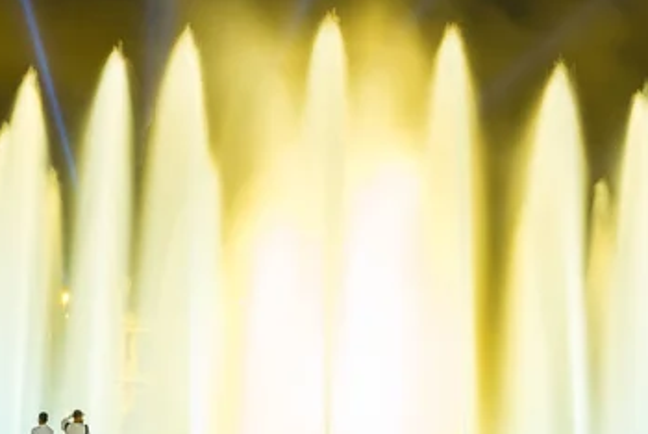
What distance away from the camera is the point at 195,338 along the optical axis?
51597mm

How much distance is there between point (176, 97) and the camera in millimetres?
51339

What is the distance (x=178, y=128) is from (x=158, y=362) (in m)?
7.80

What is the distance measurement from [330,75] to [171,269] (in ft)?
23.0

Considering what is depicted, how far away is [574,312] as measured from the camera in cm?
5008

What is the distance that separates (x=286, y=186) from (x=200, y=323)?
5.44 m

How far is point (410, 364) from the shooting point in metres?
46.6

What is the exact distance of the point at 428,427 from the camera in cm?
4654

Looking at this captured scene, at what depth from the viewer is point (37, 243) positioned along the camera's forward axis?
5316cm

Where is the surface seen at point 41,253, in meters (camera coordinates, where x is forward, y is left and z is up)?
(53.32, 8.17, -1.04)

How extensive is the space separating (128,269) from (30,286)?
408 cm

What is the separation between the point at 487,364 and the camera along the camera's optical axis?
51915mm

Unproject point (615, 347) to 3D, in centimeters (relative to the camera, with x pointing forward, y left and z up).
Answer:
(5017, -793, -355)

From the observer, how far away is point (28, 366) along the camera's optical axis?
54544 mm

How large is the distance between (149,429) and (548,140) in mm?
14685

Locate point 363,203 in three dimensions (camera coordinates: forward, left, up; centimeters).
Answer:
(4851, -105, 37)

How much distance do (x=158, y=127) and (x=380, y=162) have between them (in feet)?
21.4

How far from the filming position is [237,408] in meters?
48.7
